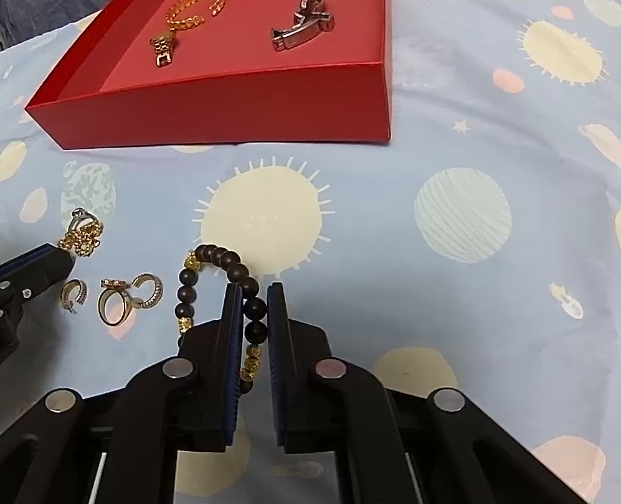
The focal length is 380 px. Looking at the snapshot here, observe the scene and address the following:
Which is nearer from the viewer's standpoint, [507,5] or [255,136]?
[255,136]

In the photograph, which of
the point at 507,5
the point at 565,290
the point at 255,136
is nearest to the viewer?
the point at 565,290

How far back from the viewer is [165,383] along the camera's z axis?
0.07 m

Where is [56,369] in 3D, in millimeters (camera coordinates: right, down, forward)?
(-130, 68, 165)

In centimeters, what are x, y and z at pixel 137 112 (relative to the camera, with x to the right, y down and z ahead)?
(-9.6, -7.7, 18.9)

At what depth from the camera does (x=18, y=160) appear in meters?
0.25

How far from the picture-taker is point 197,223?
7.42 inches

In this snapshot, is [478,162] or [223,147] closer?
[478,162]

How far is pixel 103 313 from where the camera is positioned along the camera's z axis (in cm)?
17.5

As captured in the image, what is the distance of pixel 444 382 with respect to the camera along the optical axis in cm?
13.7

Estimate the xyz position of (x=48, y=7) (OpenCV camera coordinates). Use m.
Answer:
(-0.723, -0.669, 0.720)

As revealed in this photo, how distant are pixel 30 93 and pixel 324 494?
0.44 m

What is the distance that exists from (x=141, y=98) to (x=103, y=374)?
0.15m

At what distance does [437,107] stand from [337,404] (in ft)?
0.56

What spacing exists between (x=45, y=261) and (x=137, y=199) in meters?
0.07

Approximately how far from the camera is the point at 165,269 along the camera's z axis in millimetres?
180

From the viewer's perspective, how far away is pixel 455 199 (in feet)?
0.55

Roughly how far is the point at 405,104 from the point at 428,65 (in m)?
0.04

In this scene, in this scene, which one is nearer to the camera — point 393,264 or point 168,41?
point 393,264

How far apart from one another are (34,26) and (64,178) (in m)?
1.04

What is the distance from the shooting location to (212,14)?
0.908ft

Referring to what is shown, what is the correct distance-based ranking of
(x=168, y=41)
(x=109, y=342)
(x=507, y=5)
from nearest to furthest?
(x=109, y=342) < (x=507, y=5) < (x=168, y=41)

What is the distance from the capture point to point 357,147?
0.622 ft
